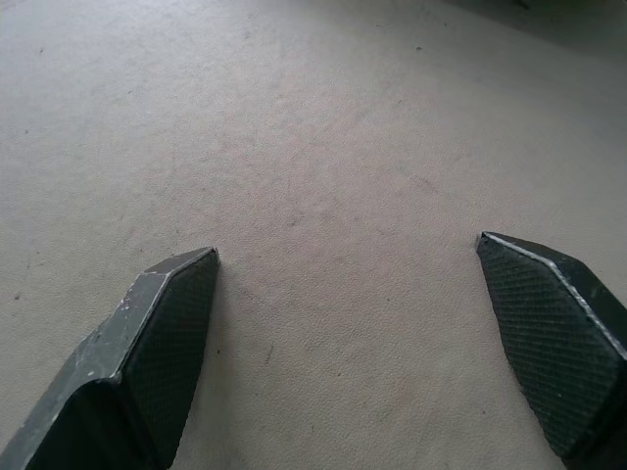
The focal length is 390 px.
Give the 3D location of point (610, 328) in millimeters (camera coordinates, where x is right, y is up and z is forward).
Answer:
(47, -15, 60)

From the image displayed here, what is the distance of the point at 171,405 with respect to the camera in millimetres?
71

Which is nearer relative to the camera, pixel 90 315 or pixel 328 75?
pixel 90 315

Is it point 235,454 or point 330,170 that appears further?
point 330,170

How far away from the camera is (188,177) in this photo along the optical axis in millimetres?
115

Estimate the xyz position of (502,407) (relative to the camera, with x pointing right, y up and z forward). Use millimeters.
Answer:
(42, -38, 85)

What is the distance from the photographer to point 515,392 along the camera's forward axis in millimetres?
87

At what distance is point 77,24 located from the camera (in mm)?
150

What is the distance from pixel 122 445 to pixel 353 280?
6.1cm

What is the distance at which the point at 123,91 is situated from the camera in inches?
5.17

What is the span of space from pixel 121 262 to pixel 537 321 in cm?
10.0

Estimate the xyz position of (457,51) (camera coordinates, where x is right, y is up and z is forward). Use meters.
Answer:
(0.056, 0.072, 0.148)

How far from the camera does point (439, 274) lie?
0.333ft

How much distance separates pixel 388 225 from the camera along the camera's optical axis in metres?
0.108

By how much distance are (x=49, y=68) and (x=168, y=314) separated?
0.120 m

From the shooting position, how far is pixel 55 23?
0.494ft

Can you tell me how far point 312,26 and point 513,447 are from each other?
154 millimetres

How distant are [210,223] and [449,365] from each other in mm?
72

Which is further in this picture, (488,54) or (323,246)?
(488,54)

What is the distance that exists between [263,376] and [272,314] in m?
0.015

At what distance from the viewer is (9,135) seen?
12.3cm
